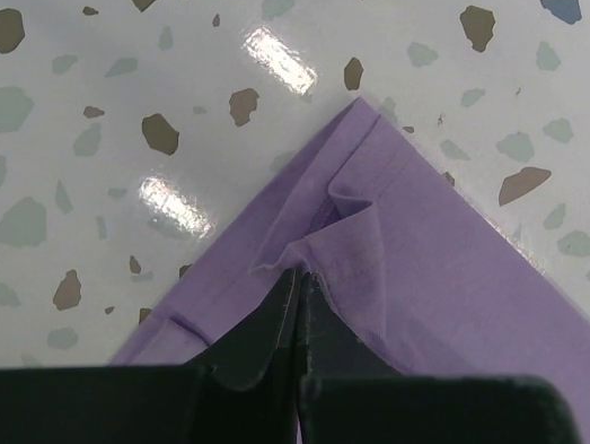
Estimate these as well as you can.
The range from the camera to the point at (14, 37) is 19 cm.
In camera coordinates, the point at (450, 19) has a depth of 18 cm.
In camera coordinates, the point at (307, 78) has a depth of 19 cm.
The camera sees the point at (203, 140) at a depth of 20 cm.
